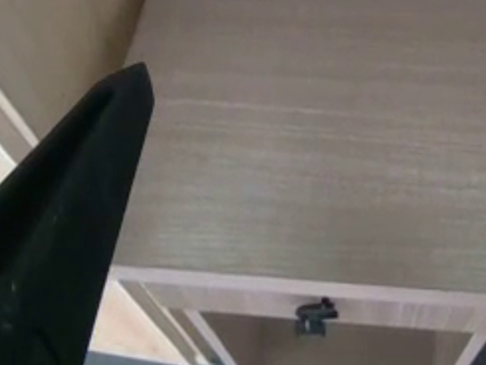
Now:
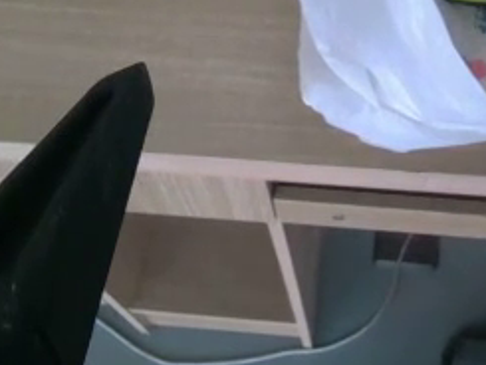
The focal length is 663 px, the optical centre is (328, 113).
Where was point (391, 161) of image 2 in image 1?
out of view
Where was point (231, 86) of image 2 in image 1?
out of view
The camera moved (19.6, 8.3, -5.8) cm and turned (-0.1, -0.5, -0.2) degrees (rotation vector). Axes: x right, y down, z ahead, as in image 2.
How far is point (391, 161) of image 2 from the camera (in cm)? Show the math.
Match in image 1: out of view, so can't triangulate
Depth ~ 46.6 cm
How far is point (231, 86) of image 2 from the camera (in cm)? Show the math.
Match in image 1: out of view, so can't triangulate
Depth ~ 50.1 cm
